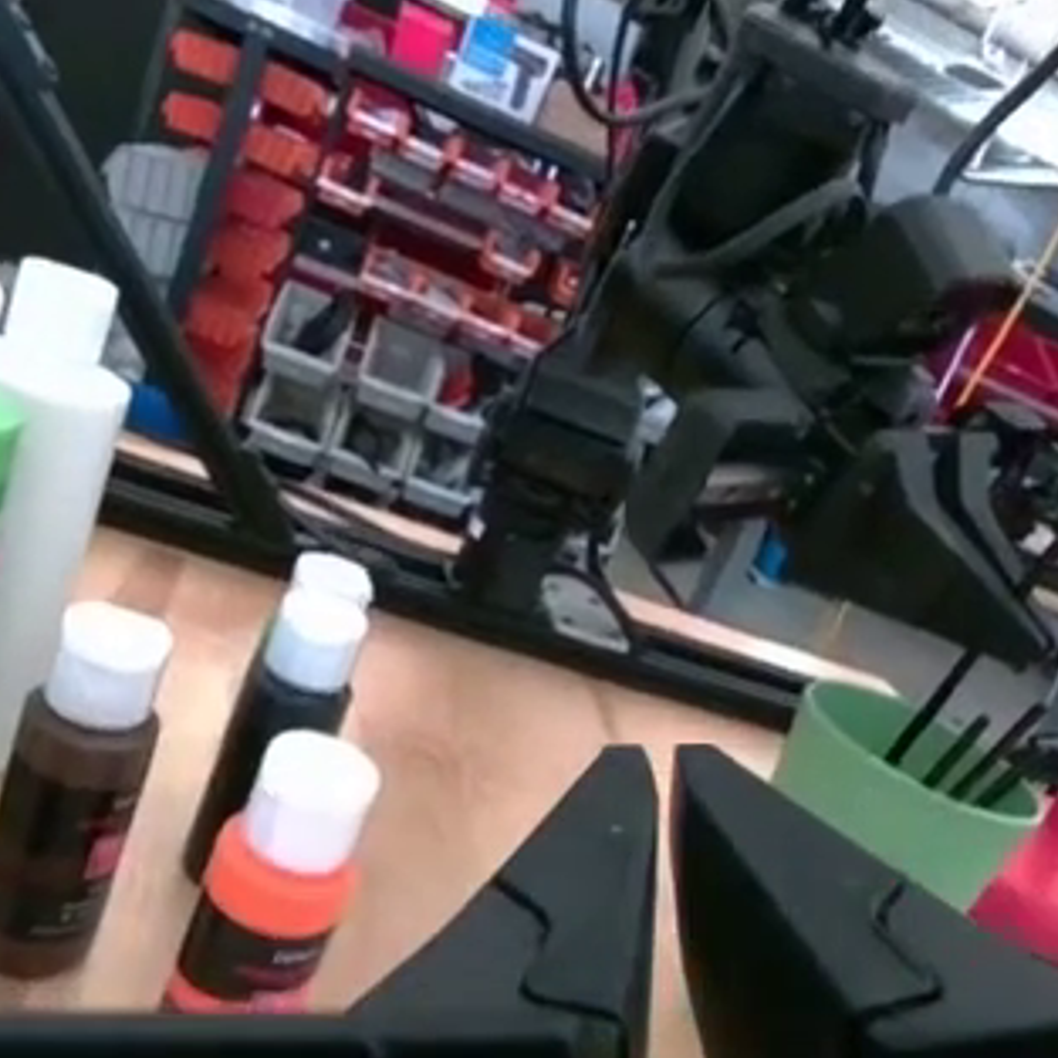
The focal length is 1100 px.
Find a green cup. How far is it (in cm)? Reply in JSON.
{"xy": [944, 843], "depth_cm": 32.8}
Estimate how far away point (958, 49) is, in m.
4.517
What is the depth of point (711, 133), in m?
0.367
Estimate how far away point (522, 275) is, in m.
2.193
